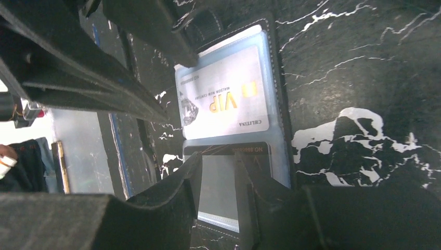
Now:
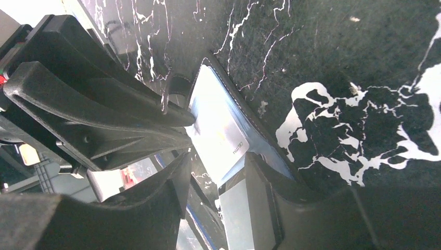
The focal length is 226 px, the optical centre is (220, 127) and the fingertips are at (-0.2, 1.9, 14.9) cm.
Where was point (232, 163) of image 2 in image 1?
[229, 132]
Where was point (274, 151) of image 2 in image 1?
[284, 146]
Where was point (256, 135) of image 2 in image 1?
[275, 123]
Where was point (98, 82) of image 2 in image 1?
out of view
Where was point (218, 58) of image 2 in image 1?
[279, 29]
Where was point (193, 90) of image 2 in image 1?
[223, 41]
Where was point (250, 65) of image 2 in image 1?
[315, 60]
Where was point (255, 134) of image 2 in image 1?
[275, 122]
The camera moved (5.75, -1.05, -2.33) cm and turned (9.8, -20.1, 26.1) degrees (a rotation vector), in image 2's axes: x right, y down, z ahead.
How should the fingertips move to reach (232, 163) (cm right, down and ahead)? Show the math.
Same point in image 1: (229, 132)
Lens distortion: small
Corrected for the turn = (229, 132) rotated by (-9.8, 20.1, -26.1) degrees = (322, 148)
Disparity in x = 322 - 232 = 90 px
Pixels from centre = 322 - 220 = 102 px
Depth = (focal length * move right - pixels from centre * move ahead) / disparity = (226 * 5.75 - 102 * (-2.33)) / 90 = (1299.5 - (-237.66)) / 90 = 1537.16 / 90 = 17.1 cm
Right of the camera = (x - centre x) * depth / focal length = (232 - 220) * 17.1 / 226 = 0.9 cm
Down from the camera = (y - centre y) * depth / focal length = (163 - 127) * 17.1 / 226 = 2.7 cm
Offset = (right, down, depth) - fingertips = (0.9, 2.7, 17.1) - (-0.2, 1.9, 14.9) = (1.1, 0.8, 2.2) cm
Is that point where the fingertips would close? no
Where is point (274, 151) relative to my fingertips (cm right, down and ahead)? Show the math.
Same point in image 1: (284, 146)
Lens distortion: small
Corrected for the turn = (284, 146) rotated by (-9.8, 20.1, -26.1) degrees = (396, 135)
Disparity in x = 396 - 274 = 122 px
Pixels from centre = 396 - 220 = 176 px
Depth = (focal length * move right - pixels from centre * move ahead) / disparity = (226 * 5.75 - 176 * (-2.33)) / 122 = (1299.5 - (-410.08)) / 122 = 1709.58 / 122 = 14.0 cm
Right of the camera = (x - centre x) * depth / focal length = (274 - 220) * 14.0 / 226 = 3.3 cm
Down from the camera = (y - centre y) * depth / focal length = (151 - 127) * 14.0 / 226 = 1.5 cm
Offset = (right, down, depth) - fingertips = (3.3, 1.5, 14.0) - (-0.2, 1.9, 14.9) = (3.5, -0.4, -0.9) cm
Is that point where the fingertips would close? maybe
